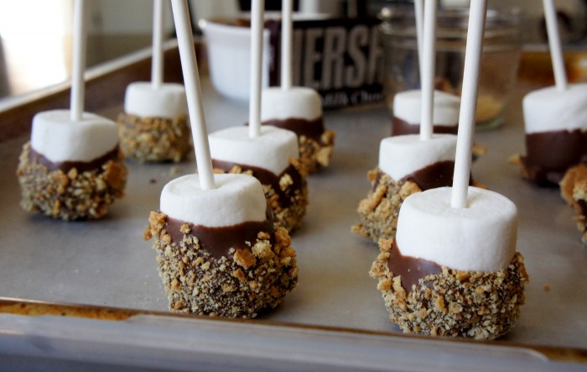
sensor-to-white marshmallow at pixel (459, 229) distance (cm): 27.2
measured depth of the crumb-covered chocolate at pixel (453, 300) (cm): 27.7
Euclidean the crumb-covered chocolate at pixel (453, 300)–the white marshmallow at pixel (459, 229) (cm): 1.9
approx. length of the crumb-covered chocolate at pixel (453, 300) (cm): 3.8
